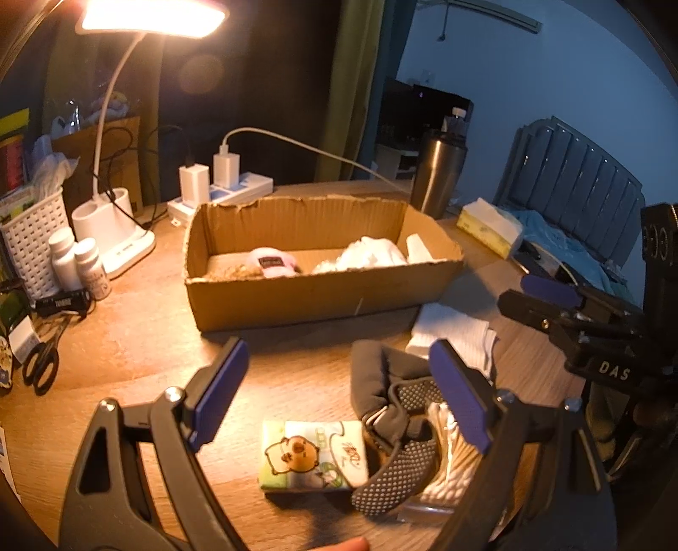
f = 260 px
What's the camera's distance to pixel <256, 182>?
It's about 42.9 centimeters away.

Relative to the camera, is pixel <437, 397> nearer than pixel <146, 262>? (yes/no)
yes

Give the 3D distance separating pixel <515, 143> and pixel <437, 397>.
216.3 centimeters

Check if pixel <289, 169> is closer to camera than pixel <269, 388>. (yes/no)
no

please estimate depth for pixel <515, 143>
Approximately 147.7 centimeters.

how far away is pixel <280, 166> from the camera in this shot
Around 89.7 centimeters.

